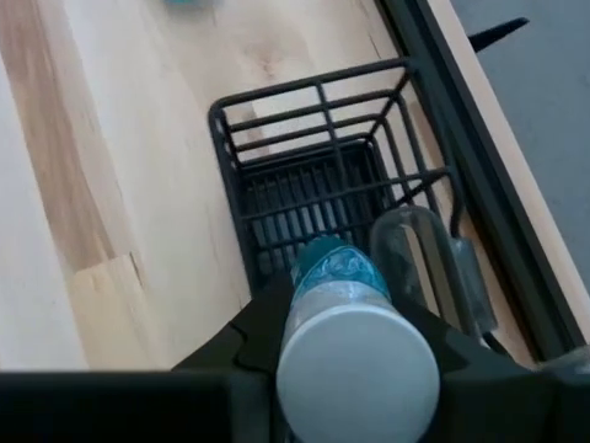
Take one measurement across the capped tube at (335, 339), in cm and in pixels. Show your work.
Real size ≈ 2.1 cm
Edges: (282, 339), (425, 339)
Apparent size = 425 - 282 = 143 px
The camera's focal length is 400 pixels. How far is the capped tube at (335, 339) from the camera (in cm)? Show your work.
Distance from the camera = focal length * real size / apparent size = 400 * 2.1 / 143 = 5.9 cm
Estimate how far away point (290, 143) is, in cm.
20.0
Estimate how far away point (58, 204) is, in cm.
20.1
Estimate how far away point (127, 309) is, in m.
0.195
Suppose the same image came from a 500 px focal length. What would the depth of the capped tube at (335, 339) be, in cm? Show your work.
Distance from the camera = focal length * real size / apparent size = 500 * 2.1 / 143 = 7.3 cm
